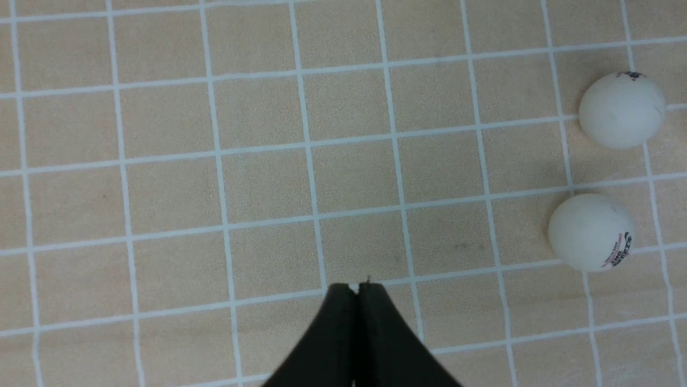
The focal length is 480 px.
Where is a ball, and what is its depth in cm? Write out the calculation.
Pixel: (623, 100)
Opposite edges: (622, 72), (622, 148)
Apparent span = 148 - 72 = 76 px
True span ≈ 3.8 cm
Depth = focal length · true span / apparent span = 480 · 3.8 / 76 = 24.0 cm
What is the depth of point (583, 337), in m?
0.27
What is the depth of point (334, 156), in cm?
26.0
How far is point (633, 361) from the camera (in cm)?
26.7
